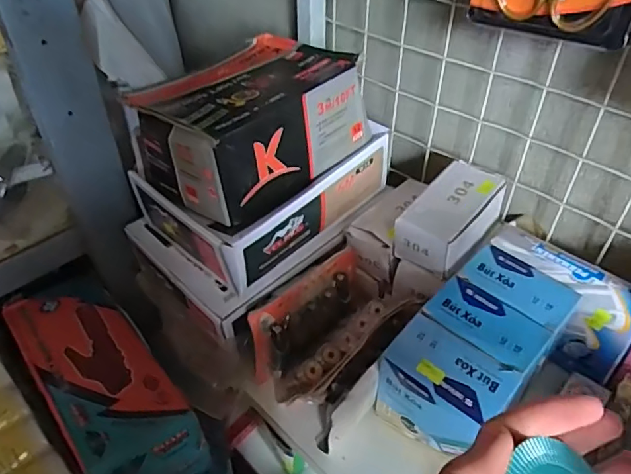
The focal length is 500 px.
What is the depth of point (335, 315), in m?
0.439
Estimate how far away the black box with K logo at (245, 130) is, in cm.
48.5
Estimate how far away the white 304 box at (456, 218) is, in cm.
48.5
